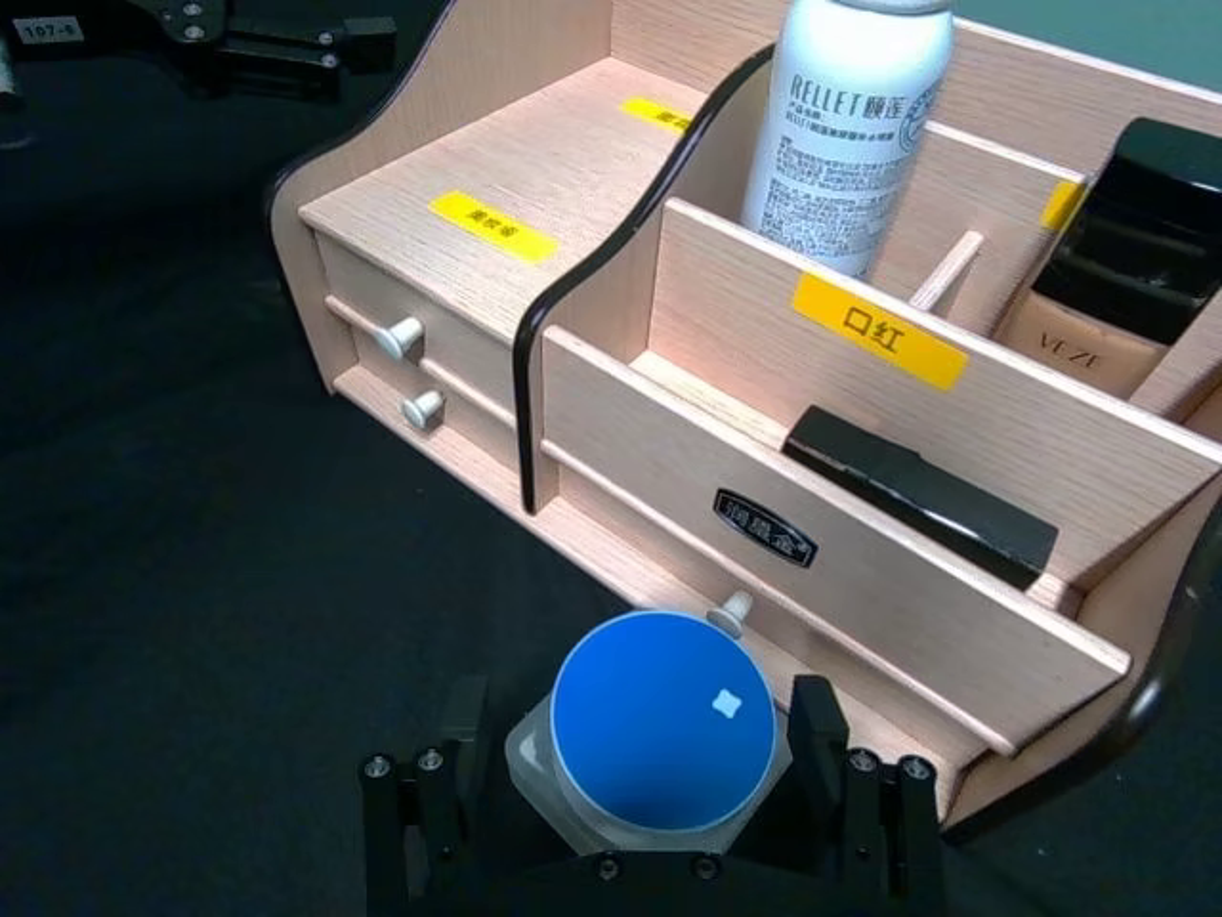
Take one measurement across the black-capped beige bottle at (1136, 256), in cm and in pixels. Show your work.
Physical span ≈ 3.8 cm
Edges: (1074, 216), (1209, 303)
Span in pixels = √((1209 − 1074)² + (303 − 216)²) = 161 px
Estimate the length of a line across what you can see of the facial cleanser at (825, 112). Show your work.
Physical span ≈ 4.3 cm
Edges: (768, 91), (919, 146)
Span in pixels = √((919 − 768)² + (146 − 91)²) = 161 px
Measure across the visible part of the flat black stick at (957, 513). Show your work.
Physical span ≈ 7.5 cm
Edges: (796, 424), (1047, 563)
Span in pixels = √((1047 − 796)² + (563 − 424)²) = 287 px
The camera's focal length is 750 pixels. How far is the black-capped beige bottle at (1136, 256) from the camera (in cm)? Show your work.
Distance = focal length × physical span / span in pixels = 750 × 3.8 / 161 = 17.7 cm
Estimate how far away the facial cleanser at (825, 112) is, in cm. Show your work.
Distance = focal length × physical span / span in pixels = 750 × 4.3 / 161 = 20.0 cm
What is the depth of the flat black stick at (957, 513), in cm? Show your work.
Distance = focal length × physical span / span in pixels = 750 × 7.5 / 287 = 19.6 cm
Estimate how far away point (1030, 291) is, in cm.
20.5
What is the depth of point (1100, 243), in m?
0.185
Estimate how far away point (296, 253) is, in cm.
26.3
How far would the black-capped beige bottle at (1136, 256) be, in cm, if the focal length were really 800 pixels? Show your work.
Distance = focal length × physical span / span in pixels = 800 × 3.8 / 161 = 18.9 cm
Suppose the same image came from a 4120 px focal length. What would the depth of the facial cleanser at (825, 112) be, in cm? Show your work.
Distance = focal length × physical span / span in pixels = 4120 × 4.3 / 161 = 110.0 cm
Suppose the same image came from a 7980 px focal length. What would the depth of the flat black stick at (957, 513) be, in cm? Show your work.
Distance = focal length × physical span / span in pixels = 7980 × 7.5 / 287 = 208.5 cm
